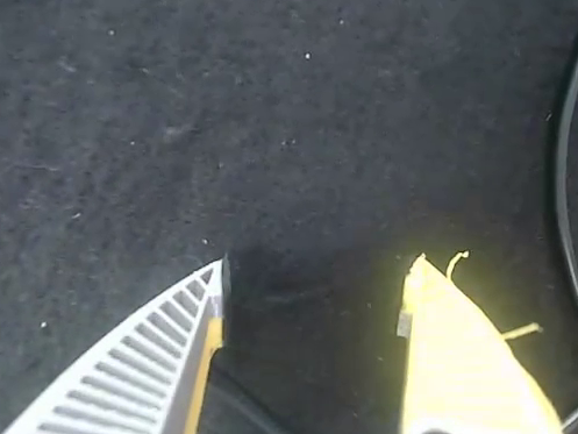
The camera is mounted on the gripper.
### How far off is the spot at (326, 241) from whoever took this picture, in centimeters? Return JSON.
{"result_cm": 12.9}

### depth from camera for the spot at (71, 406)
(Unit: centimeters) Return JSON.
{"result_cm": 8.3}

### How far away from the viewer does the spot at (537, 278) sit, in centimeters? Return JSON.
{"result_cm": 13.6}

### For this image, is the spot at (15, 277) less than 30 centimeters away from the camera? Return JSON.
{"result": true}

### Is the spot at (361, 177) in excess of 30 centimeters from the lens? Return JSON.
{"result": false}

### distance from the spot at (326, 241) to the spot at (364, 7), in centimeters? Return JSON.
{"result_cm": 5.7}

